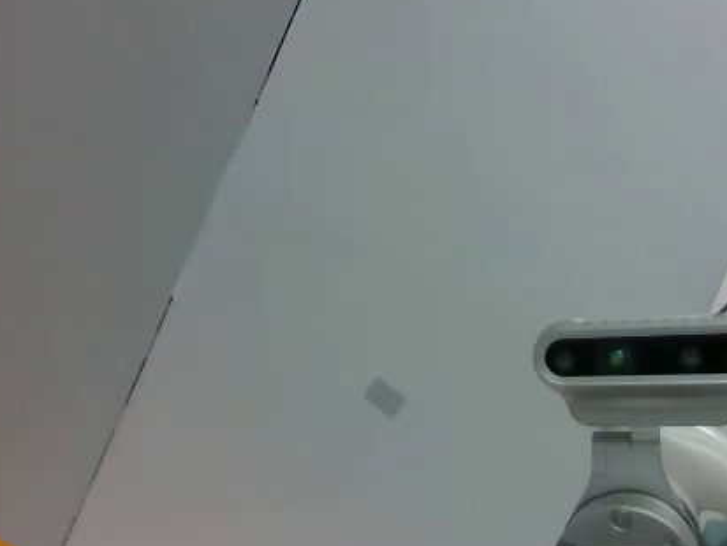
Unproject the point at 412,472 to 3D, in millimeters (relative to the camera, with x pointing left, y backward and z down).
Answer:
(-40, -862, 161)

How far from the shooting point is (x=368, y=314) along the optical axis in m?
0.871

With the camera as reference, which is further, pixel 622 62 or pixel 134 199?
pixel 622 62

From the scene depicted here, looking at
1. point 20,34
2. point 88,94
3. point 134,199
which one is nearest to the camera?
point 20,34

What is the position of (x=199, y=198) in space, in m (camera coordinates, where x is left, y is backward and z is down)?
(0.131, -0.857, -0.060)

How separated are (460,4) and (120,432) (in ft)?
1.475

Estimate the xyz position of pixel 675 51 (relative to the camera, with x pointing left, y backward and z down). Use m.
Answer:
(-0.239, -0.842, -0.170)

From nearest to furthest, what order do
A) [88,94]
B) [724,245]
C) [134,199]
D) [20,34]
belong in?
[20,34] → [88,94] → [134,199] → [724,245]

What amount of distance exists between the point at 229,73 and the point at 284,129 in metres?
0.088

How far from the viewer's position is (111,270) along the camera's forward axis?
0.761 metres

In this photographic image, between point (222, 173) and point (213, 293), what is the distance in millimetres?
100

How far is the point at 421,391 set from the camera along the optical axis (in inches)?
33.96

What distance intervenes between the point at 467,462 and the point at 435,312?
12.2cm

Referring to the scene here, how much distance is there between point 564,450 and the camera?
0.845 meters

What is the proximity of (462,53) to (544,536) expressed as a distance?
1.276ft

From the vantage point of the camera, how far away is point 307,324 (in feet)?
2.881

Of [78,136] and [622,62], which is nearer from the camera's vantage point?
[78,136]

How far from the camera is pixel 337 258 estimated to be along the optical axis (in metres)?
0.877

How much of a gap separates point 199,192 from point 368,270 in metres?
0.150

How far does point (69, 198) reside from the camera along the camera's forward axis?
664 mm

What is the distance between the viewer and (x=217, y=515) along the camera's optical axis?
0.883 metres

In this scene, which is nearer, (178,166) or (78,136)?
(78,136)

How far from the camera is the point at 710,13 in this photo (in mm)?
838
